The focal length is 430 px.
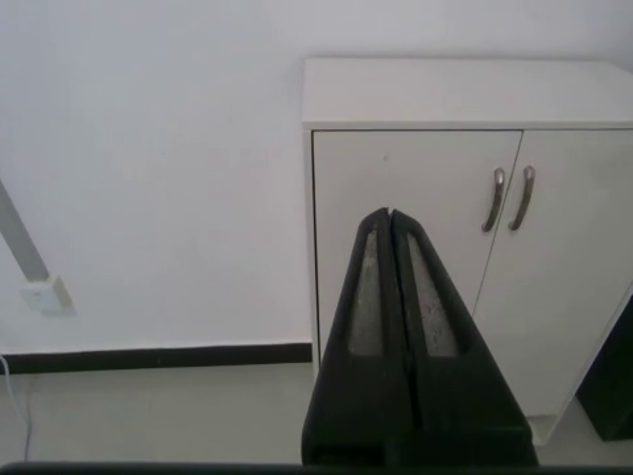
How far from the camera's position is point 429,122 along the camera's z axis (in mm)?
484

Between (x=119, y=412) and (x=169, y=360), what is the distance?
0.159 metres

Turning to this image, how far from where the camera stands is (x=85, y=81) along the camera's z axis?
0.748m

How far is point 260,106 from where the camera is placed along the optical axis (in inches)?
30.33

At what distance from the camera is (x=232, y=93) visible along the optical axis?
759mm

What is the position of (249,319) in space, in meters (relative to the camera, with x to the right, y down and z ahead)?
(-0.163, 0.205, 1.089)

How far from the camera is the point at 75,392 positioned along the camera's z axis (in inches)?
44.76

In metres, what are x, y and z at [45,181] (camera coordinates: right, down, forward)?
(-0.503, -0.104, 0.855)

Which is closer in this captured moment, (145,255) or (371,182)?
(371,182)

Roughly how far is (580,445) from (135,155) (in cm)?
118.5

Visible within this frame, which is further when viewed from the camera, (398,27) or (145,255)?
(145,255)

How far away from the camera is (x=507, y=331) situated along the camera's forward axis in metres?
0.714

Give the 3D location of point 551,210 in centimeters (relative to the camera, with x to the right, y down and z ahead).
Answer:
(32.2, -3.7, 56.6)

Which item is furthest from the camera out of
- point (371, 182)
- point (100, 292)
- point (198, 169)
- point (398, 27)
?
point (100, 292)

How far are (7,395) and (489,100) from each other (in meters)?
1.292

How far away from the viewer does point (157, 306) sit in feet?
3.453

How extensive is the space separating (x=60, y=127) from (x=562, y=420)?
126.2cm

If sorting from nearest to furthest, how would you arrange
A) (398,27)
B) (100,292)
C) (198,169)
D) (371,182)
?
(371,182), (398,27), (198,169), (100,292)

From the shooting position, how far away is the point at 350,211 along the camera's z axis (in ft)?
1.782

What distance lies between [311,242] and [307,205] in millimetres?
63

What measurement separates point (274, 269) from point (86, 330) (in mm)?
498

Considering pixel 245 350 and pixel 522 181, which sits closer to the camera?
pixel 522 181

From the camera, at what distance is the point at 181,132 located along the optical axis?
799mm
